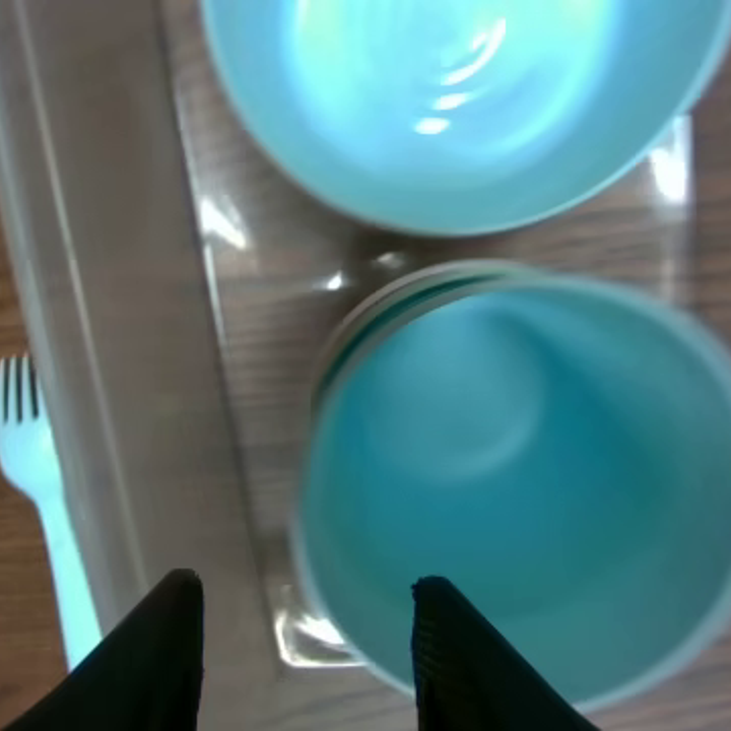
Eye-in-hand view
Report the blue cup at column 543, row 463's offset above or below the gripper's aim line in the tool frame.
It's 2.3 centimetres down.

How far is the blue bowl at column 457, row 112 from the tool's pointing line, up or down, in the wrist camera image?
Go 5.5 centimetres up.

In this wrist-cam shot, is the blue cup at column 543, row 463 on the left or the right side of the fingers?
Should be right.

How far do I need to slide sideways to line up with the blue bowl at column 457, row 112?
4.3 centimetres to the right, approximately.

